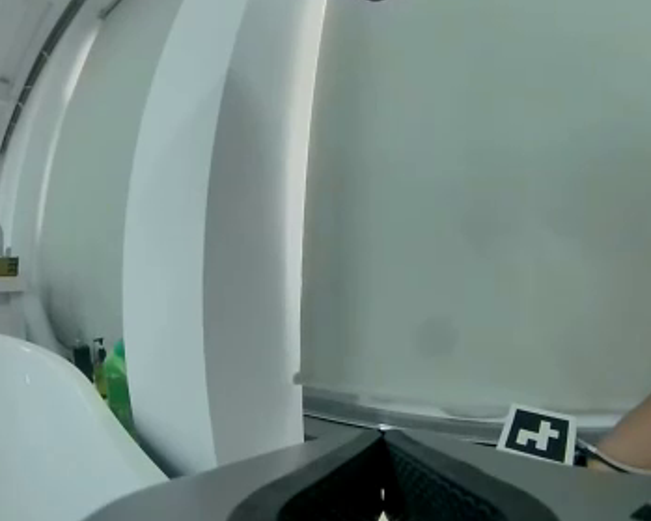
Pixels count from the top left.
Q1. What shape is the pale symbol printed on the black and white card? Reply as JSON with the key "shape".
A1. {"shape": "irregular blocky cross"}

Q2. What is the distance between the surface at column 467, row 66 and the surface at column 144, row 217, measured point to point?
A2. approx. 52.4 cm

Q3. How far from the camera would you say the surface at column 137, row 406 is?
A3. approx. 37.7 cm

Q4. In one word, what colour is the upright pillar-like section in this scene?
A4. White

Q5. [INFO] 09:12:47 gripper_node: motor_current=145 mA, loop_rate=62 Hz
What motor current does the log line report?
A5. 145 mA

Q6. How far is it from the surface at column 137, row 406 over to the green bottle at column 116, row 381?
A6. approx. 18.9 cm

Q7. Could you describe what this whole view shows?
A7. A pale wall and window blinds fill most of the view, with a white pillar-like section between them. At the lower left is a smooth white curved object like a bathtub, with a few bottles behind it. Along the bottom are dark gripper parts, a black and white marker card, and part of someone's arm at the right edge.

